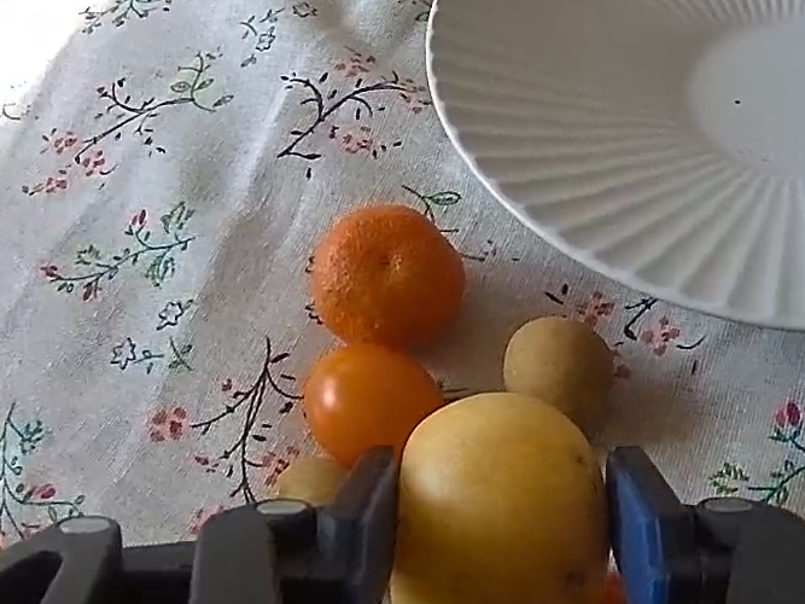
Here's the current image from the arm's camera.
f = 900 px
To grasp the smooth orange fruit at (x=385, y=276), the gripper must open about 0.04 m.
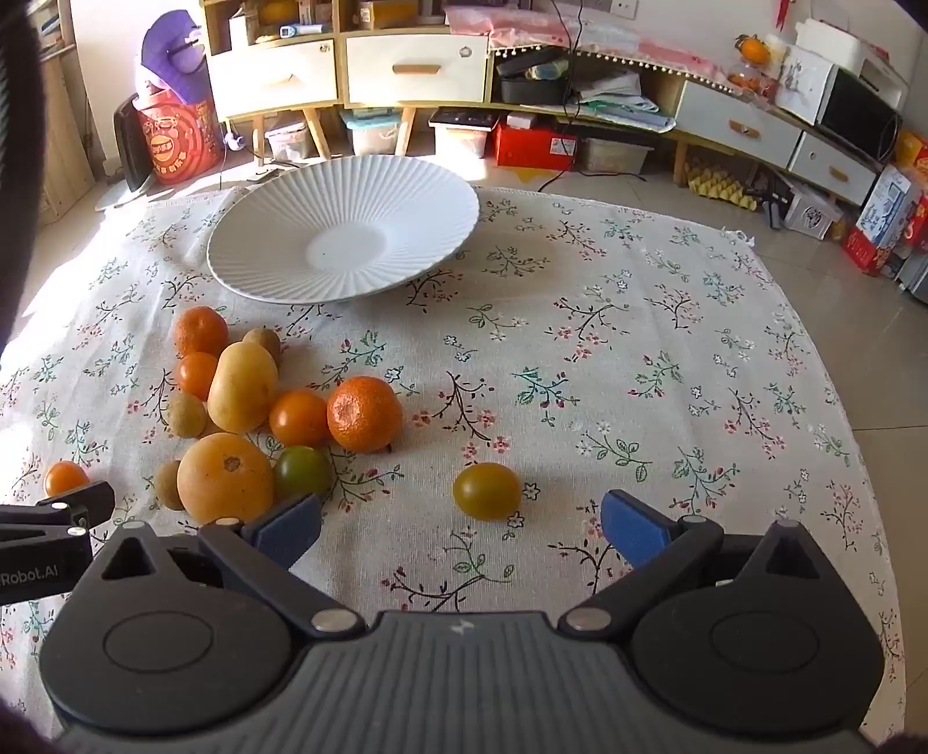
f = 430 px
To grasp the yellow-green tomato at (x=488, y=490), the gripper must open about 0.03 m.
